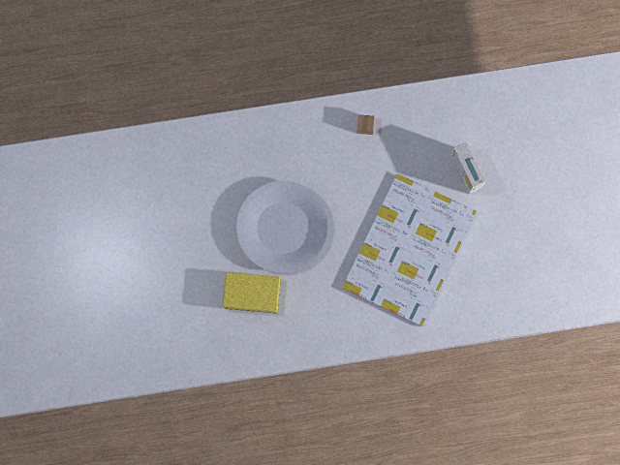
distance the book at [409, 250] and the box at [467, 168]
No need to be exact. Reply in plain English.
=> Straight-line distance, the book at [409, 250] to the box at [467, 168]: 0.2 m.
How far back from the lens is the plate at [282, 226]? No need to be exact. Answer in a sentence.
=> Measured from the camera, the plate at [282, 226] is 2.5 m away.
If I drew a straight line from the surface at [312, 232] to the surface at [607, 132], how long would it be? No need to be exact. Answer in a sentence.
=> The straight-line distance between the surface at [312, 232] and the surface at [607, 132] is 0.6 m.
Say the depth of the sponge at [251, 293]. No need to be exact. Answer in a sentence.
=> The z-distance from the camera to the sponge at [251, 293] is 2.5 m.
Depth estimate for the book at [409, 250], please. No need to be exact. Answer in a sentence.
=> The book at [409, 250] appears at a camera distance of 2.5 m.
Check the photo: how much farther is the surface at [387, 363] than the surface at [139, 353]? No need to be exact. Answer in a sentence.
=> In this image, the surface at [387, 363] is behind the surface at [139, 353] by roughly 0.6 m.
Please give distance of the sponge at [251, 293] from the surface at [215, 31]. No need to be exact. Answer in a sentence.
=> As the crow flies, the sponge at [251, 293] to the surface at [215, 31] is 1.0 m.
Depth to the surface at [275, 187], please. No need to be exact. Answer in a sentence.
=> The range from the camera to the surface at [275, 187] is 2.5 m.
